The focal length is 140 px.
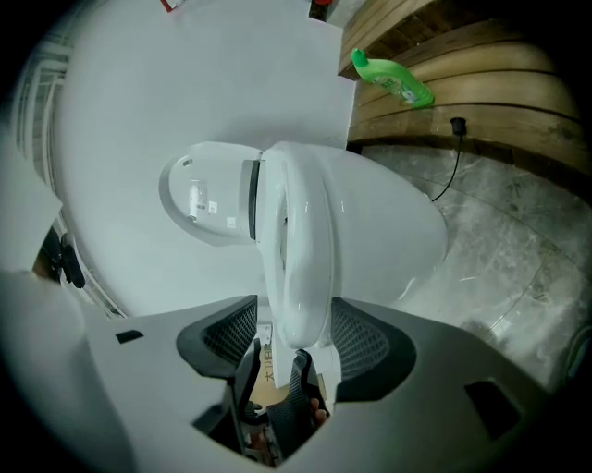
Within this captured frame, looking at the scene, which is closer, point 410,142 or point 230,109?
point 410,142

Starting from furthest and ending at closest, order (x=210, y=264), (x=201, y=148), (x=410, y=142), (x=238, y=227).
(x=210, y=264)
(x=238, y=227)
(x=201, y=148)
(x=410, y=142)

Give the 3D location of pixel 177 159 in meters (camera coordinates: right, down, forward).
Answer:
(-0.515, -0.330, 0.469)

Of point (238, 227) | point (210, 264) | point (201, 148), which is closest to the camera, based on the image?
point (201, 148)

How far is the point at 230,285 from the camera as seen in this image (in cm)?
97.1

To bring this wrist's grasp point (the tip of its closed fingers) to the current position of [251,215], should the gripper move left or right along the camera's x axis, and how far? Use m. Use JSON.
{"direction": "left", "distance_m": 0.152}

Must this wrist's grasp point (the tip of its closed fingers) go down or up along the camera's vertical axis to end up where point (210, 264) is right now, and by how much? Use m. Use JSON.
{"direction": "down", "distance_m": 0.155}

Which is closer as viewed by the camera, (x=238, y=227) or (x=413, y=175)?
(x=413, y=175)

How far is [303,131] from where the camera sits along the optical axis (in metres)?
0.560

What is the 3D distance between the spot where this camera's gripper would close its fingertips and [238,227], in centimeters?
55.5

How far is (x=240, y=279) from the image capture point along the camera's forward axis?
0.949 metres

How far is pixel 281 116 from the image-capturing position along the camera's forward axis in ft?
1.687

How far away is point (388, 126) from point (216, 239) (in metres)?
0.809

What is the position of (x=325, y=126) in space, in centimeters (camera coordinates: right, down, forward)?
(14.9, -50.8, 55.5)

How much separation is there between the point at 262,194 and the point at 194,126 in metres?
0.500

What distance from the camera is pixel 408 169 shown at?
374 millimetres

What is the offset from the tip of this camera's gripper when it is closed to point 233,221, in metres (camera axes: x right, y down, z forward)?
(-0.258, -0.109, 0.483)

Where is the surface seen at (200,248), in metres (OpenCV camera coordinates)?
(-0.582, 0.095, 0.778)

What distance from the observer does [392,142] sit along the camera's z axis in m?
0.394

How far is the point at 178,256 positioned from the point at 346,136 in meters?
1.224

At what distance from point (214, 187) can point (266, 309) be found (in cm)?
92.3

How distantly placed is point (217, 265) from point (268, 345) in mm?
842

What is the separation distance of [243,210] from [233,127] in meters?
0.384

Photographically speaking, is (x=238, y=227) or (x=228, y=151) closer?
(x=228, y=151)

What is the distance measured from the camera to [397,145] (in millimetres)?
400

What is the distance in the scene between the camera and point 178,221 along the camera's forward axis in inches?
22.70

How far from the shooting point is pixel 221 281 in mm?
936
